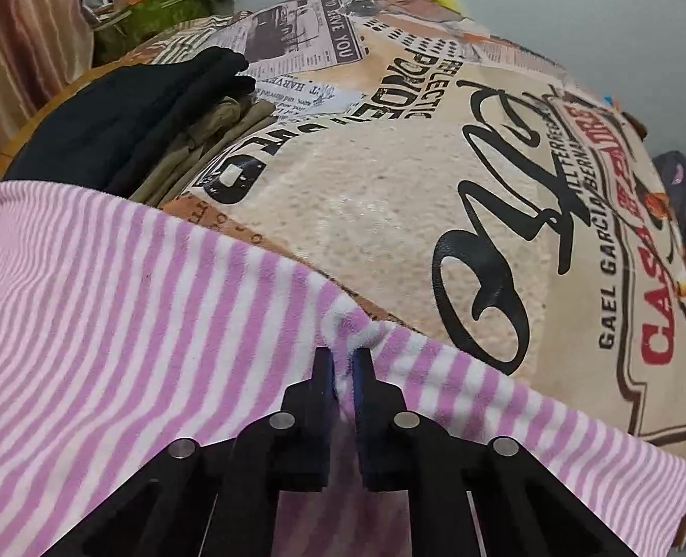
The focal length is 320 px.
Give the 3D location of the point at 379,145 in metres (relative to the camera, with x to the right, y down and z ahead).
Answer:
(0.019, -0.069, 0.155)

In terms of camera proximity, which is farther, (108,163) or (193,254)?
(108,163)

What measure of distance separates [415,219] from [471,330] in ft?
0.175

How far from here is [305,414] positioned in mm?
81

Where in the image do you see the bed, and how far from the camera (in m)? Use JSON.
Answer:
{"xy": [399, 229], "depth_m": 0.135}

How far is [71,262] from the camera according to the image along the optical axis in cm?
13.0

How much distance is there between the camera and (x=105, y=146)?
0.166 m

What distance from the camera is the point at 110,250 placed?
0.131 meters

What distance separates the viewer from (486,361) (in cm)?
11.8

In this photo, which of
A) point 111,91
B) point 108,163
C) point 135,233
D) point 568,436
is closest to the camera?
point 568,436

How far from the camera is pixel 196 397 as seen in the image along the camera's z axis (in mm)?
109

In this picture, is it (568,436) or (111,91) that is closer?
(568,436)

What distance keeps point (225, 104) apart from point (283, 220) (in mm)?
143

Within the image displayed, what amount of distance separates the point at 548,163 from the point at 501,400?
148mm

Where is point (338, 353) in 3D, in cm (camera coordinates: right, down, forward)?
(-0.2, 2.7, 11.2)

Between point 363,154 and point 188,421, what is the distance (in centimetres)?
14.5

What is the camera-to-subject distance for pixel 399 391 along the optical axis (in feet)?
0.301

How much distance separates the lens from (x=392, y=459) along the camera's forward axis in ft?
0.220
